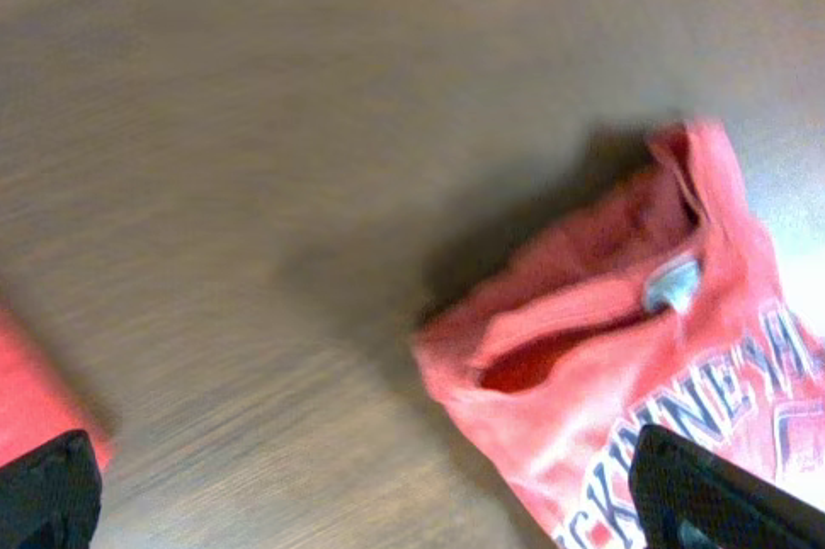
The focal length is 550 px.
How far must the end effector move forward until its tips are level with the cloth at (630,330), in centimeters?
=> 15.0 centimeters.
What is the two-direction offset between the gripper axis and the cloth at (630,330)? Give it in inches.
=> 4.9 inches right / 2.8 inches down.
